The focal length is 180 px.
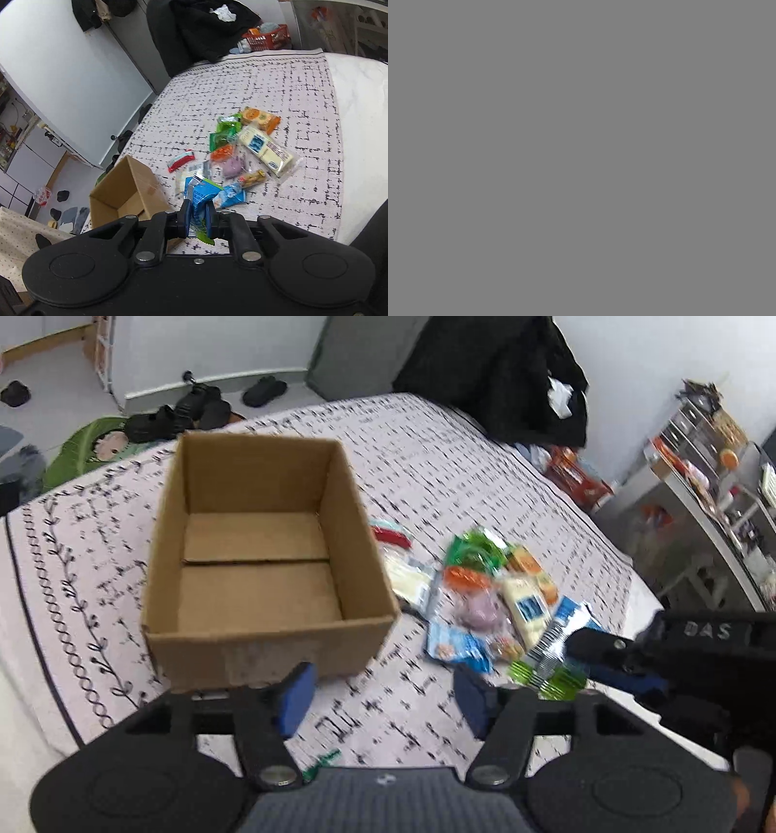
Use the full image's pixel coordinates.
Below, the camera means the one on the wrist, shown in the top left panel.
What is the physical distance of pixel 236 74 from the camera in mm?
537

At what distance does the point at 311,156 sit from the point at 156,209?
0.950 feet

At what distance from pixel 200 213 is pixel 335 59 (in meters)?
0.60

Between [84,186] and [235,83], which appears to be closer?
[235,83]

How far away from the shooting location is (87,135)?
1.29 metres

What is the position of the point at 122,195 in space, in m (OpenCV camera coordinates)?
(-0.197, 0.089, 0.430)

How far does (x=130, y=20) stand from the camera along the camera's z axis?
106.2 cm

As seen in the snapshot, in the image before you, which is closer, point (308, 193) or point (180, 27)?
point (308, 193)

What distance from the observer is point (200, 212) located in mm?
131

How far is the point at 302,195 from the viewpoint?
0.26m

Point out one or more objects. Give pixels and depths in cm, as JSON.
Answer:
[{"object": "long cream cracker pack", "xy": [263, 151], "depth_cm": 31.3}, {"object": "purple sweet", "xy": [231, 166], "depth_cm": 33.4}, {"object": "orange biscuit pack", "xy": [261, 118], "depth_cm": 36.3}, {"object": "blue snack packet", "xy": [199, 194], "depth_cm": 13.9}]

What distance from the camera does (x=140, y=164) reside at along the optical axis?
39.6cm

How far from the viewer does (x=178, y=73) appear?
0.72 metres

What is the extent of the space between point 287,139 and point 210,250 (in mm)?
253

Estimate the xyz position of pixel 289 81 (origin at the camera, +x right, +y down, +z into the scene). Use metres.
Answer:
(0.247, -0.218, 0.419)

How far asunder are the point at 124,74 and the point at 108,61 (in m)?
0.21

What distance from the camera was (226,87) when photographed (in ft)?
1.71

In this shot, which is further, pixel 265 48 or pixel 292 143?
pixel 265 48
